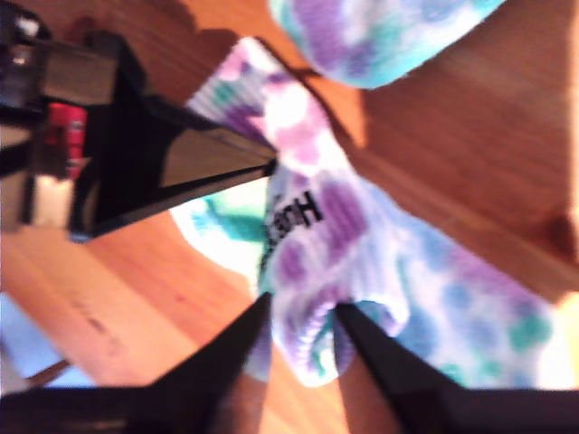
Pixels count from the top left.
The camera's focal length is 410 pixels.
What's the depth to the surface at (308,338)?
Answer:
Somewhere near 11.7 cm.
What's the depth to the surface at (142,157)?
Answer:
Somewhere near 14.2 cm.
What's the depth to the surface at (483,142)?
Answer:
Somewhere near 14.8 cm.
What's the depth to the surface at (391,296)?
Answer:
Somewhere near 11.2 cm.
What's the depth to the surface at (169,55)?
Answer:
Somewhere near 20.2 cm.
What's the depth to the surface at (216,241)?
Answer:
Somewhere near 19.5 cm.
